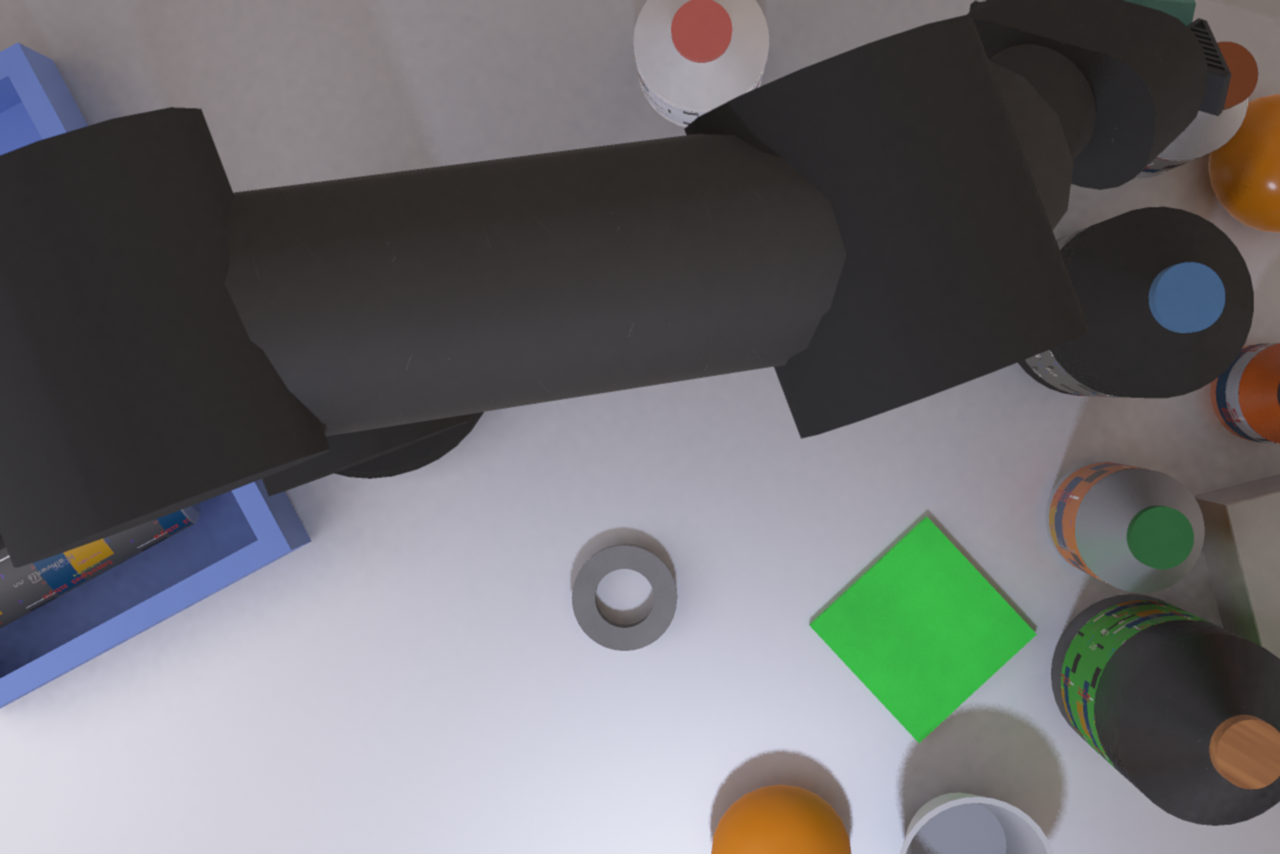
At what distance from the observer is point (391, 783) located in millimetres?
1457

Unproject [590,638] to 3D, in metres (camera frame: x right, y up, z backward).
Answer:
(-0.027, -0.115, -1.435)

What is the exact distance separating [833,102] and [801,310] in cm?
6.7

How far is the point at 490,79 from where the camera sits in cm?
145.0

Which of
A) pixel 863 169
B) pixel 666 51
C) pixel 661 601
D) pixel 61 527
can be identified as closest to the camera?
pixel 61 527

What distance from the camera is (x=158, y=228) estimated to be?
78.1 centimetres

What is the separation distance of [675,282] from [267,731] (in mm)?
692

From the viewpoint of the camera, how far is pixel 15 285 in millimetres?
771

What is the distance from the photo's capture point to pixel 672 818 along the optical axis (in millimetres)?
1455

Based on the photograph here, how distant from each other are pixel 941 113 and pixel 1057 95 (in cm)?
12.6

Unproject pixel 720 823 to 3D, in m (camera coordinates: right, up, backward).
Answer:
(0.043, -0.212, -1.414)

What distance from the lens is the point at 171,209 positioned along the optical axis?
78.7 centimetres

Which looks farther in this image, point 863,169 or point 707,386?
point 707,386

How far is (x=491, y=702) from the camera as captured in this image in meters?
1.456

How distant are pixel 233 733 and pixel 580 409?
0.858 ft

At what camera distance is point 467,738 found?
145.6 centimetres
